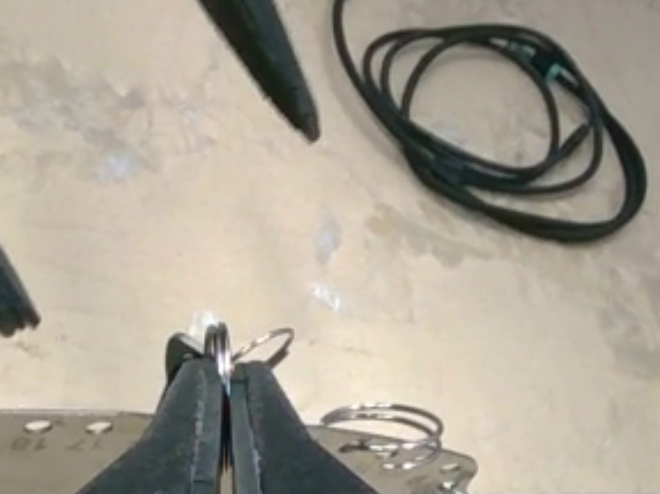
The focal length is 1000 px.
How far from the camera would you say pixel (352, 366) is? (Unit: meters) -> The camera is 0.511 m from pixel (352, 366).
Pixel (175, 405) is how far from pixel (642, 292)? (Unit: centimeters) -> approx 52.7 cm
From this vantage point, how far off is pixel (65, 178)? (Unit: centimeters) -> 52.7 cm, roughly.
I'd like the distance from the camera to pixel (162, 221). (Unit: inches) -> Depth: 20.8 in.
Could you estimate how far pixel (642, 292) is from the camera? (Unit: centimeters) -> 60.5 cm.
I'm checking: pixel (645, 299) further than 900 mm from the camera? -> nope
